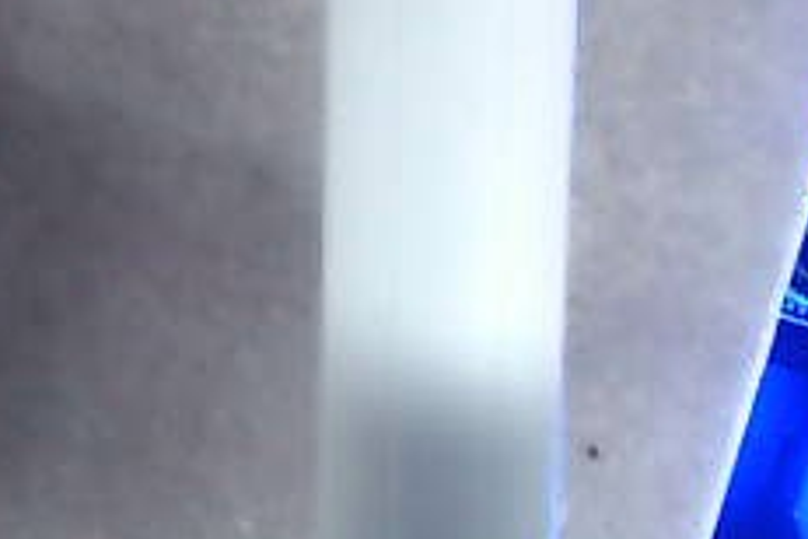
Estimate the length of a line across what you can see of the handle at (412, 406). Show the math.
Physical span ≈ 1.7 cm
Edges: (324, 405), (562, 410)
Apparent span = √((562 - 324)² + (410 - 405)²) = 238 px
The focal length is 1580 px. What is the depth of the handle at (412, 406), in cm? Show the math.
Distance from the camera = focal length × physical span / apparent span = 1580 × 1.7 / 238 = 11.3 cm
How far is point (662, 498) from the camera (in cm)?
24.1
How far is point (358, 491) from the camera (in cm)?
11.2
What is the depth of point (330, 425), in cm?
11.3
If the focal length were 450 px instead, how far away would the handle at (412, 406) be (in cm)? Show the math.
Distance from the camera = focal length × physical span / apparent span = 450 × 1.7 / 238 = 3.2 cm
